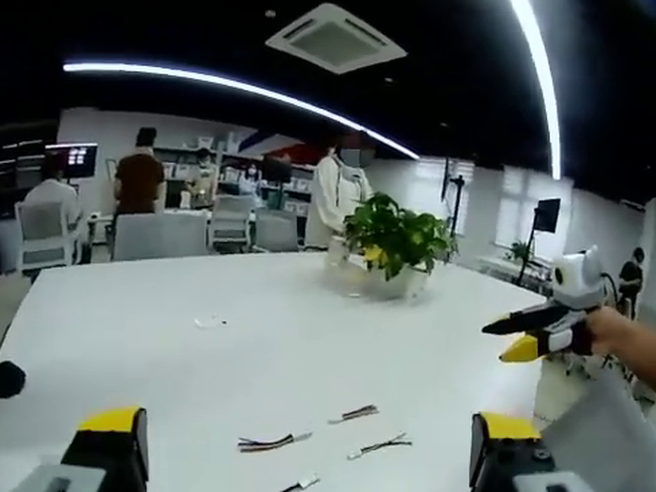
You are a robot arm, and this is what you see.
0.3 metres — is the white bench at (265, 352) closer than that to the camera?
No.
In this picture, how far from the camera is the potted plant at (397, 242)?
0.857 metres.
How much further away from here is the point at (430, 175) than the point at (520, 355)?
5.272 metres.
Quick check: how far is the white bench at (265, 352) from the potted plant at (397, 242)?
0.541 metres.
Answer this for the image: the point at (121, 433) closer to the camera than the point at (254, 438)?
Yes.
